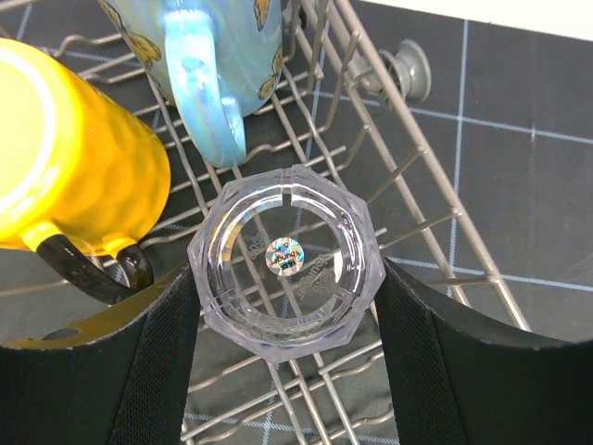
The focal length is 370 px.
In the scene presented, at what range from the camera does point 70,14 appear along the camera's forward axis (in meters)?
0.253

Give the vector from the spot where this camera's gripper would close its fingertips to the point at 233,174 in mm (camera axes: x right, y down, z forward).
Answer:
(-38, -50, 86)

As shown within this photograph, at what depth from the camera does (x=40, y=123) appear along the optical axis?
13.6 centimetres

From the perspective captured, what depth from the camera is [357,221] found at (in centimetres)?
12.5

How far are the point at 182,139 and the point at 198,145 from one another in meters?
0.082

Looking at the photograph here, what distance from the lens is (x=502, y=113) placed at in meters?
0.263

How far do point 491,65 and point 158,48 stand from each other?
239mm

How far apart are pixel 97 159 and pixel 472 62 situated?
0.862 feet

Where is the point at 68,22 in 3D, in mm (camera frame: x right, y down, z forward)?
(-160, -141, 252)

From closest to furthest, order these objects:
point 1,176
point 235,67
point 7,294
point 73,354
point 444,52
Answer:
point 73,354 < point 1,176 < point 235,67 < point 7,294 < point 444,52

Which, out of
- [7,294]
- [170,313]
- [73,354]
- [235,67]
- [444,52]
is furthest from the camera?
[444,52]

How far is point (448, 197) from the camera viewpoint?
0.144 meters

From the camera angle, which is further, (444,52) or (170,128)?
(444,52)

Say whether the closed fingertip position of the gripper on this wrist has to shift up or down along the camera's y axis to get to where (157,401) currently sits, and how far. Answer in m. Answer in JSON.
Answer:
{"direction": "down", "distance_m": 0.029}

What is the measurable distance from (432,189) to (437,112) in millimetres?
58

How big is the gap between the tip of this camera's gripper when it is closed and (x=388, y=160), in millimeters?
78

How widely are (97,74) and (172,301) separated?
0.687ft

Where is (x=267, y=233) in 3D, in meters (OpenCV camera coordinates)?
(-0.011, 0.003, 0.131)

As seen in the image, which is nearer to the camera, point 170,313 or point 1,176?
point 170,313

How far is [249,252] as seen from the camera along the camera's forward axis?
13.1 centimetres

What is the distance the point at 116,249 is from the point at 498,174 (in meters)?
0.251

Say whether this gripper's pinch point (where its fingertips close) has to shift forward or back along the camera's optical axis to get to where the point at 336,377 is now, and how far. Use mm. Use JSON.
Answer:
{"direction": "forward", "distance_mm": 61}

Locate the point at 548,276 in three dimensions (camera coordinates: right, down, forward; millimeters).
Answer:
(168, 35, 241)

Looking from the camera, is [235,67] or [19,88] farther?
[235,67]

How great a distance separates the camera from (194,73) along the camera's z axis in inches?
5.57

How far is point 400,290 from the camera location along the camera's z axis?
114 millimetres

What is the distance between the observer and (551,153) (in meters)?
0.260
